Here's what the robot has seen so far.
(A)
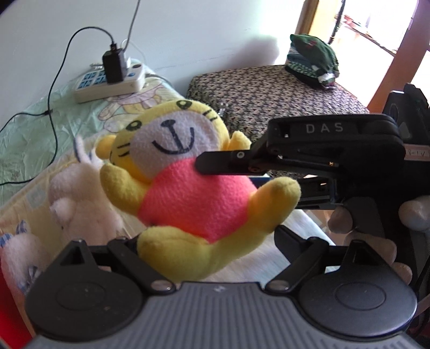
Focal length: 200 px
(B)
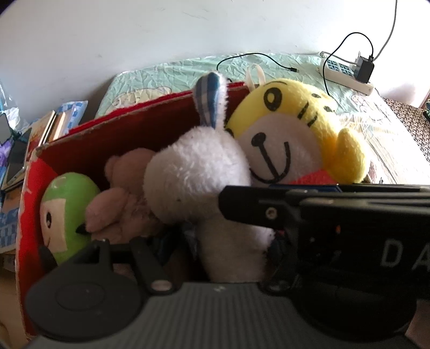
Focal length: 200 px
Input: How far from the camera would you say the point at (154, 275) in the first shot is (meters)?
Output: The depth is 0.066 metres.
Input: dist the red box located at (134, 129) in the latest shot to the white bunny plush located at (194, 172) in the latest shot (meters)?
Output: Roughly 0.115 metres in a straight line.
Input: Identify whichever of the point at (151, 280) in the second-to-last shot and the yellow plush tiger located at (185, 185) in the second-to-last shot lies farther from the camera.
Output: The yellow plush tiger located at (185, 185) in the second-to-last shot, I'd say.
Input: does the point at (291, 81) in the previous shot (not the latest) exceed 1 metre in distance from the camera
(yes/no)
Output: No
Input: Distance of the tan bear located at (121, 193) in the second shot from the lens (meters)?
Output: 0.144 metres from the camera.
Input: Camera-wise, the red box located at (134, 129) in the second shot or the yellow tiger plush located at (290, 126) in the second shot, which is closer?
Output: The yellow tiger plush is closer.
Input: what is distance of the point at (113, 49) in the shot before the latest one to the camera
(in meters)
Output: About 0.275 metres.
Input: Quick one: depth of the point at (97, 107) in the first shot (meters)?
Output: Roughly 0.330 metres from the viewpoint.
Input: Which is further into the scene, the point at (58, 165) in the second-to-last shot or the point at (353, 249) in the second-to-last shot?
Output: The point at (58, 165) in the second-to-last shot is further away.
